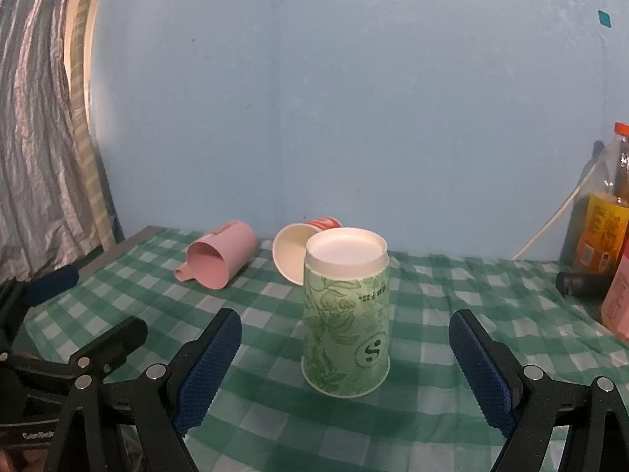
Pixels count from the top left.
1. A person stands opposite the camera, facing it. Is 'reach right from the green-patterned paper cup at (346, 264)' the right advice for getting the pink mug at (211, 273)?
yes
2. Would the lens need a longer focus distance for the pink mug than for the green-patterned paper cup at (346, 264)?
yes
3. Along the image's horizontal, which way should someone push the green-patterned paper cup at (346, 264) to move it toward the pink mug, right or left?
left
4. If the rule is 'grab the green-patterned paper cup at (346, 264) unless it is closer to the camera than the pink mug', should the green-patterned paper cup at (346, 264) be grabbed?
no
